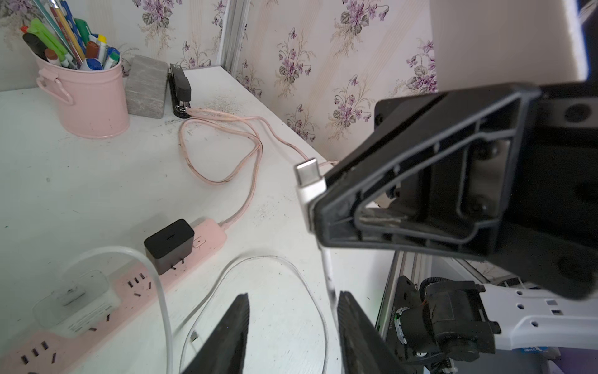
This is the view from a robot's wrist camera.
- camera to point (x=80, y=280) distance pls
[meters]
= 0.185
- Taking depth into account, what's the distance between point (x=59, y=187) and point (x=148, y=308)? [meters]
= 0.207
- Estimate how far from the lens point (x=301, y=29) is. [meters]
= 0.568
